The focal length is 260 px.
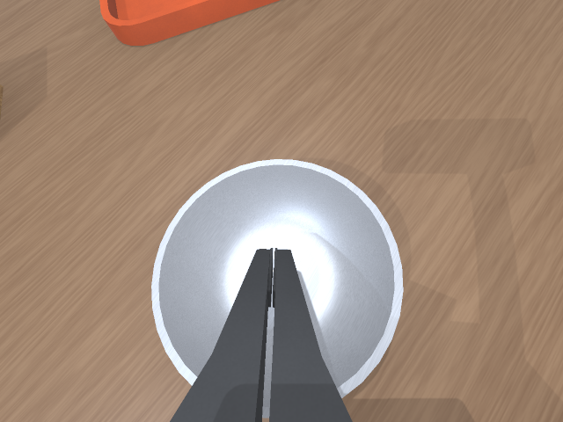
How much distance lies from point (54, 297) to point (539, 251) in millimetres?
238

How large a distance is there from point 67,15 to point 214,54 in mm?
157

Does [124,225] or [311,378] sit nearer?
[311,378]

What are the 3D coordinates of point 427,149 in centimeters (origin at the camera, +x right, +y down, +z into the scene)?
(8.1, -3.4, 14.7)

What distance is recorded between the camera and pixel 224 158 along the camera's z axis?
159 mm

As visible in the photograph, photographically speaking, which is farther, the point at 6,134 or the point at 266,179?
the point at 6,134

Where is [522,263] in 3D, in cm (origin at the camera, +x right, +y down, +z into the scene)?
(11.0, 2.4, 12.0)

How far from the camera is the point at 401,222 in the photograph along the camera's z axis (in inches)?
5.23

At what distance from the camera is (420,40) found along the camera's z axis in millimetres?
178

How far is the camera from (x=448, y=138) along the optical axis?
0.485ft

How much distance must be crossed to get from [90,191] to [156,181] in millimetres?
42

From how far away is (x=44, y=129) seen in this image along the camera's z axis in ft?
0.605

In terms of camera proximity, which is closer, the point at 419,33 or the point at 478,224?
the point at 478,224

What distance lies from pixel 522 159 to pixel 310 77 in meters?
0.129

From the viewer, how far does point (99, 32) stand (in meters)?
0.220

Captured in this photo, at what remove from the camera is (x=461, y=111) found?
154 millimetres

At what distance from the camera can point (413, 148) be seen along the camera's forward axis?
0.148m
